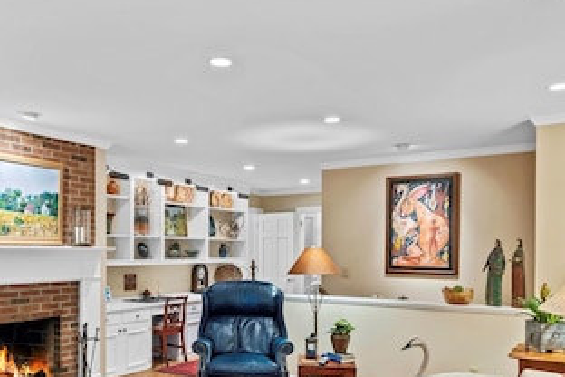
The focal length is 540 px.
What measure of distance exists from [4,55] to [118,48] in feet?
2.26

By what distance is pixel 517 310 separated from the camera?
14.9ft

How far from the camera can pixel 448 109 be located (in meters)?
4.39

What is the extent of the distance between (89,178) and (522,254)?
4.33m

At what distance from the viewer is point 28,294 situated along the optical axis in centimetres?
449

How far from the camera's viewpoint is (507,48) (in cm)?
313

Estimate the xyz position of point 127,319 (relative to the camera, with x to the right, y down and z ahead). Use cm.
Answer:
(-177, 149, 580)

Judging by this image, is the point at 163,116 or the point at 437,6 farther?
the point at 163,116

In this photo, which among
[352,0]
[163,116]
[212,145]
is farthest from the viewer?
[212,145]

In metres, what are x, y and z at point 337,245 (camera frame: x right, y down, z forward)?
(0.66, 0.73, 6.71)

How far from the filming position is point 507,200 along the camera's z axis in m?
5.78

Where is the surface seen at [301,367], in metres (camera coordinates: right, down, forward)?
(0.14, 1.43, 4.15)

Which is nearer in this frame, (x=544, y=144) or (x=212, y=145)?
(x=544, y=144)

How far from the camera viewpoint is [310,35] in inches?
113

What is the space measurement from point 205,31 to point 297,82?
97 centimetres

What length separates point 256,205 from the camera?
32.1 feet

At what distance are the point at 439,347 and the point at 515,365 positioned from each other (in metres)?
0.60

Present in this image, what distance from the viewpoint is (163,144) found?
18.3 ft

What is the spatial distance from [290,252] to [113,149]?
428cm

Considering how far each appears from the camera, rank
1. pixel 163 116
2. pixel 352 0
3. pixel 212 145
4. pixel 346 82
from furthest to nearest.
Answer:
pixel 212 145
pixel 163 116
pixel 346 82
pixel 352 0

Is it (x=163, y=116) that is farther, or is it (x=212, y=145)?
(x=212, y=145)

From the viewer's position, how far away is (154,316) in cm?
642

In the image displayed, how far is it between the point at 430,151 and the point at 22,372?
476 centimetres
